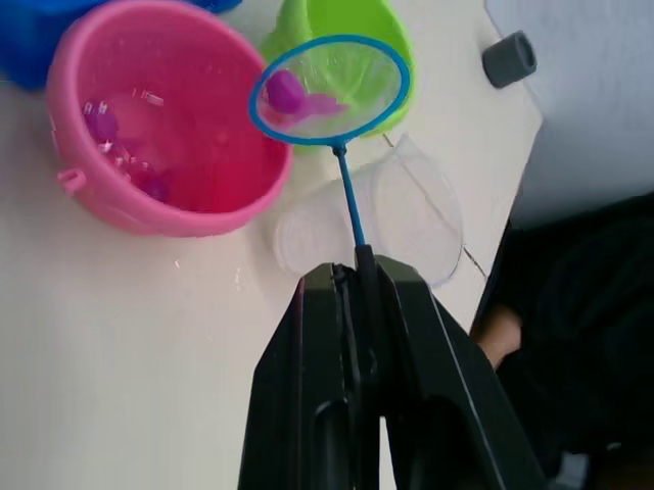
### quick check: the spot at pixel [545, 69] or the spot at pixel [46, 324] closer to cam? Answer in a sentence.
The spot at pixel [46, 324] is nearer the lens.

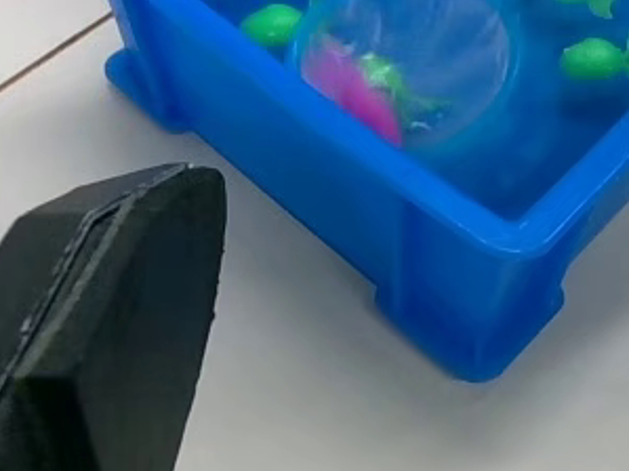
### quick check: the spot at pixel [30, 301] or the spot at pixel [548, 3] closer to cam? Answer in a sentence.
The spot at pixel [30, 301] is nearer the lens.

